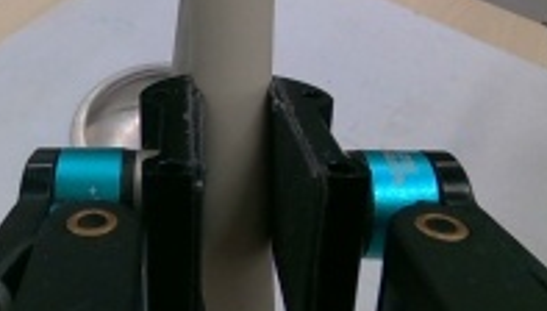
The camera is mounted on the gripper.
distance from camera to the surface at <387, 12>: 23 inches
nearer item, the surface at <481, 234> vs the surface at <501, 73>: The surface at <481, 234>
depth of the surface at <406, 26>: 23 inches
